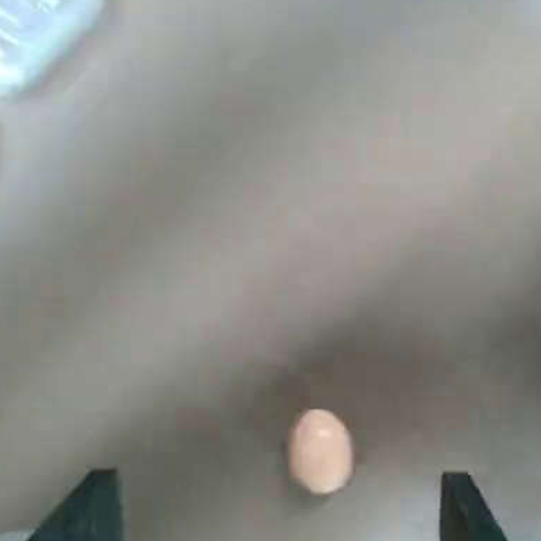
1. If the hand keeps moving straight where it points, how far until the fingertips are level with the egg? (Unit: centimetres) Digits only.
22.0
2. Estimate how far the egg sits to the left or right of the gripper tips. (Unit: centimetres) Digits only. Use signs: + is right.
1.0
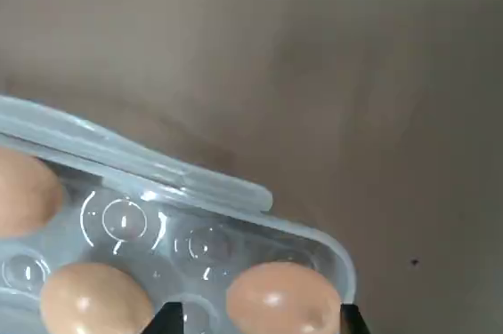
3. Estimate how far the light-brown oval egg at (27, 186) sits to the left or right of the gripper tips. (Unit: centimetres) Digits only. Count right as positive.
-10.5
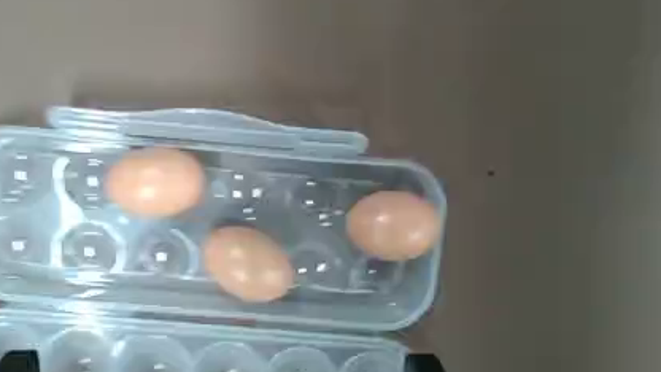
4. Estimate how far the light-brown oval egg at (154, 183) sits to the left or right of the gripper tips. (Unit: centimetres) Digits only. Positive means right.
-5.5
